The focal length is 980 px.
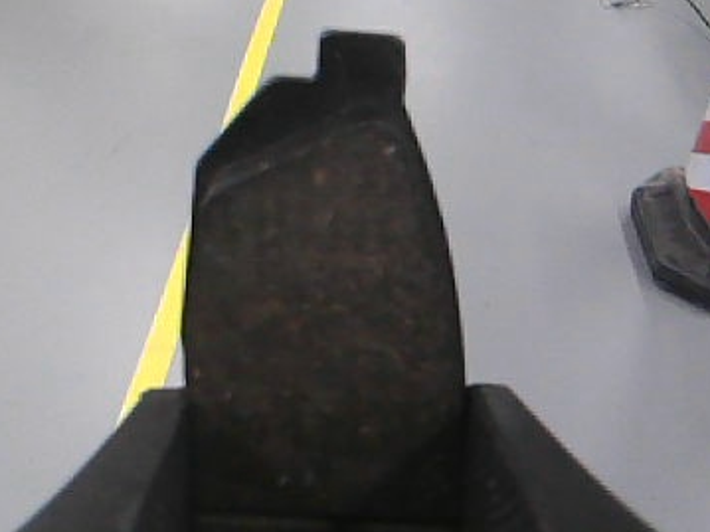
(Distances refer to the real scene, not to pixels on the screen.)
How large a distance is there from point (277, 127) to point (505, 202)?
5.998 ft

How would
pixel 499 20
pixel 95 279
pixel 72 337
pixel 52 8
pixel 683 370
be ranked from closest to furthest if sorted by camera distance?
pixel 683 370, pixel 72 337, pixel 95 279, pixel 499 20, pixel 52 8

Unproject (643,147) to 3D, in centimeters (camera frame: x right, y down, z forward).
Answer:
(60.3, -24.9, 205.4)

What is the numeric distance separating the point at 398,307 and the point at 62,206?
196.6 cm

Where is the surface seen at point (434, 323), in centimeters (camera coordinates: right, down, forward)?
(1.0, 0.7, 12.1)

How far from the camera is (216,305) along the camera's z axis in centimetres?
12.0

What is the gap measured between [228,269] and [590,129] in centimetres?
209.0

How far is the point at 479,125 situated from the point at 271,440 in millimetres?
2086

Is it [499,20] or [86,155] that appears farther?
[499,20]

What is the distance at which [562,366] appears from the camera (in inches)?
61.66

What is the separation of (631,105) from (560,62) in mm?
261

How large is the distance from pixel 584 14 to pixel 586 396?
139.8 cm

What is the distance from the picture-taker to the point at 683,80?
2266 millimetres

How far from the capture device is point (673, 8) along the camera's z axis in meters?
2.565

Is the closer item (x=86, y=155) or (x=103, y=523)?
(x=103, y=523)

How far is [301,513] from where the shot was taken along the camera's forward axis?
121 mm

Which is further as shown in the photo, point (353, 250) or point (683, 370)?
point (683, 370)

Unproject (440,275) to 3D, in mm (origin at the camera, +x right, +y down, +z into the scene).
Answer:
(11, 1, 122)

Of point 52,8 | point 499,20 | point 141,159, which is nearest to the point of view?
point 141,159

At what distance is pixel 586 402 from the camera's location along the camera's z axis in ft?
4.937

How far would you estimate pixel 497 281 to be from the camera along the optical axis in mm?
1737

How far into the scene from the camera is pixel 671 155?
202.8 cm

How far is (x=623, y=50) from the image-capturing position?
2.407 meters
